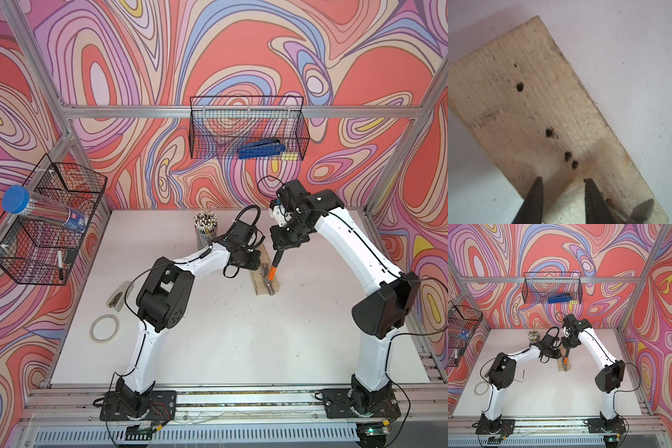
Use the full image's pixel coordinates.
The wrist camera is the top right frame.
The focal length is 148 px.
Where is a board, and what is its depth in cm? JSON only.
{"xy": [511, 101], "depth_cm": 9.8}
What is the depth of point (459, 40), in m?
0.12
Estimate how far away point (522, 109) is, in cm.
10.0
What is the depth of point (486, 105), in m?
0.09
